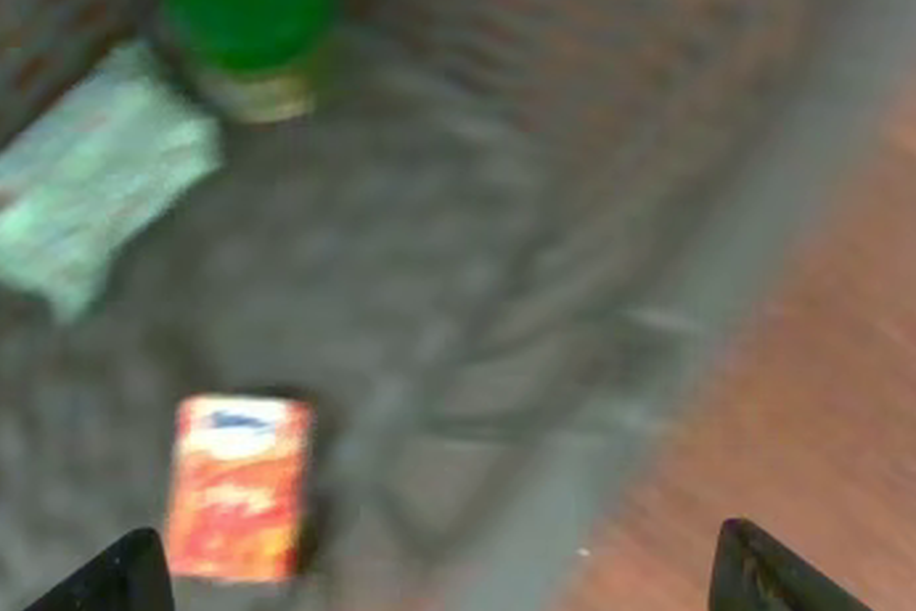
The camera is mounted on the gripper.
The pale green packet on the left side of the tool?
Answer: yes
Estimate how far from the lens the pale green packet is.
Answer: Close to 14.8 in.
